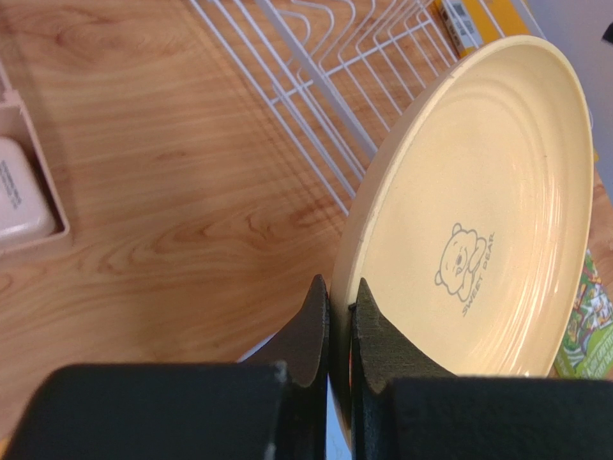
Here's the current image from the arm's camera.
Please give distance of point column 407, row 247 from point column 322, row 149. (in millimeters) Number only. -> 268
Please give distance of point column 53, row 89 from point column 493, row 338. (in millimeters) Number only. -> 345
Please give distance of point column 404, row 278 from point column 199, row 259. (in millimeters) Number only. -> 215
camera to point column 200, row 240 distance pls
(in millimeters) Number only. -> 340
How far is point column 322, row 149 from where the picture was taken? (in millimeters) Number only. -> 412
